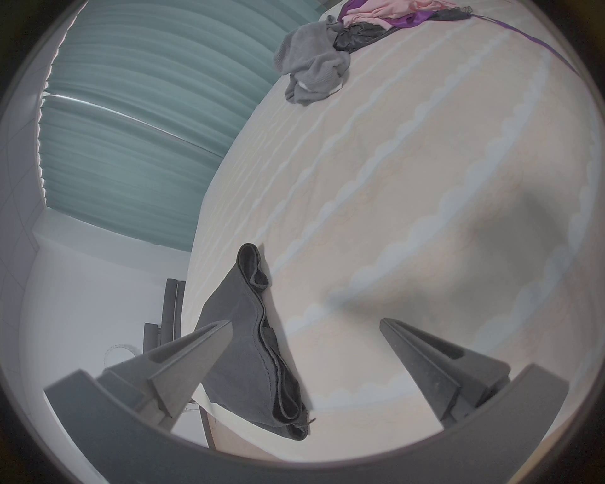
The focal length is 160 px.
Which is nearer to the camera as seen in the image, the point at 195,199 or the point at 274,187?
the point at 274,187

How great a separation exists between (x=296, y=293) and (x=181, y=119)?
166.9cm

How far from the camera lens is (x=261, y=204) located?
282 mm

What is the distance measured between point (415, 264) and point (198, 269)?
696 mm

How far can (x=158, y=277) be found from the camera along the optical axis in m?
1.739

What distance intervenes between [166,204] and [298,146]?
6.706 ft

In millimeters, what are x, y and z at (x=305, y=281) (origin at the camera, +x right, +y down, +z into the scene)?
(3, 38, 158)

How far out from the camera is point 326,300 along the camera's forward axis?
134mm

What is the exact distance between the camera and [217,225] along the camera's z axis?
0.508m

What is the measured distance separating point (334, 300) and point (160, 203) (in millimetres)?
2198

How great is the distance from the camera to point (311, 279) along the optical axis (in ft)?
0.501

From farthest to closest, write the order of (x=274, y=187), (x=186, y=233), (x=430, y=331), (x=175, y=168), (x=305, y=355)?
(x=186, y=233) → (x=175, y=168) → (x=274, y=187) → (x=305, y=355) → (x=430, y=331)

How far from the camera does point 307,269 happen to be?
0.527 feet

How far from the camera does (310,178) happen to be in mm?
195

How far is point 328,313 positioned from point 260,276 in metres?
0.108

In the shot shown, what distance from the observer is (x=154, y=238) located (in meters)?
1.818

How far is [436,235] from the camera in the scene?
0.085m

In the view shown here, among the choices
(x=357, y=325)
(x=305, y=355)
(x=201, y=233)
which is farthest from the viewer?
(x=201, y=233)

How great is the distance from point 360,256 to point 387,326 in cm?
5.7

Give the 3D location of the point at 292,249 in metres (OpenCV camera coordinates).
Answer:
(-0.011, 0.008, 0.185)

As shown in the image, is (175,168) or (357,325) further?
(175,168)

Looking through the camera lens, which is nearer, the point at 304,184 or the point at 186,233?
the point at 304,184

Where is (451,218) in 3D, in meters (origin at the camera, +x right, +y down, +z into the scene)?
(0.093, -0.015, 0.080)
